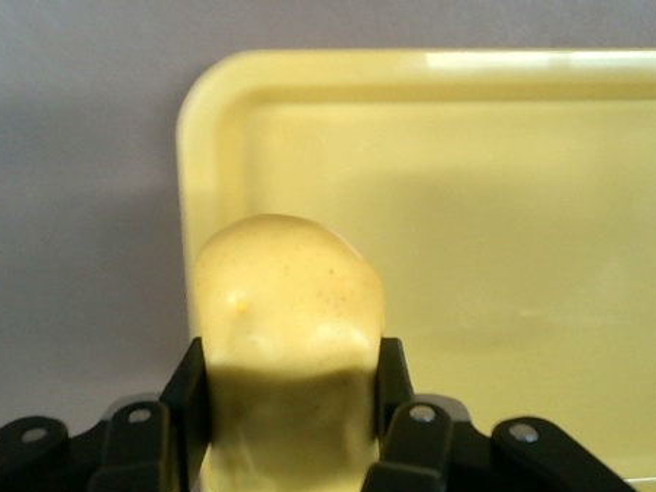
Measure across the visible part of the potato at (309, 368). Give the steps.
Physical size ≈ 4.4 cm
Opposite edges: (206, 368), (376, 368)
Apparent size = 376 - 206 = 170 px
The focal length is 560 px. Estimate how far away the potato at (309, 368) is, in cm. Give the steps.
Depth = focal length × physical size / apparent size = 560 × 4.4 / 170 = 14.5 cm
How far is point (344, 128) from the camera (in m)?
0.27
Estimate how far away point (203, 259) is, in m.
0.15
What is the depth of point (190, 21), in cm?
25.4
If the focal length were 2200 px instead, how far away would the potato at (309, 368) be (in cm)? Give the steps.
Depth = focal length × physical size / apparent size = 2200 × 4.4 / 170 = 56.9 cm
